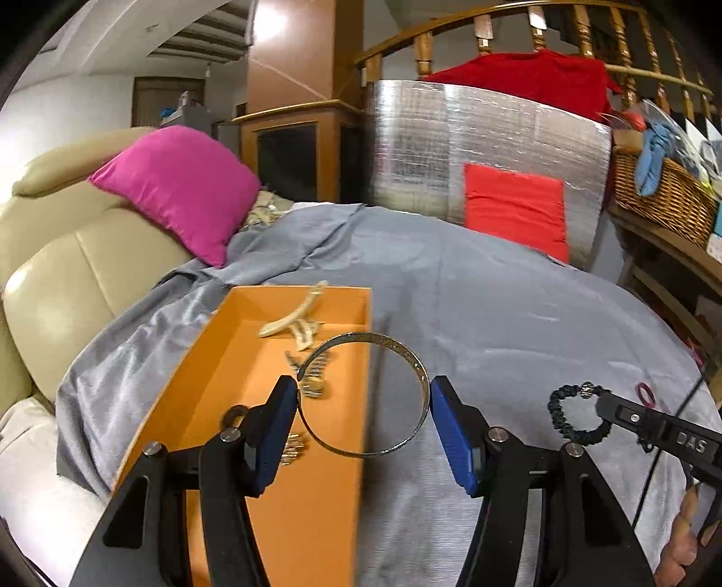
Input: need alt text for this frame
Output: A robot gripper holds a round metal bangle over a grey cloth and an open orange box in a cluttered room.
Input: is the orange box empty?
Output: No, there are several small items inside it.
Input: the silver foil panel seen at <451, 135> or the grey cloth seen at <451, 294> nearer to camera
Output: I'd say the grey cloth.
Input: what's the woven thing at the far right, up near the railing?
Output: It's a brown wicker basket piled with assorted items.
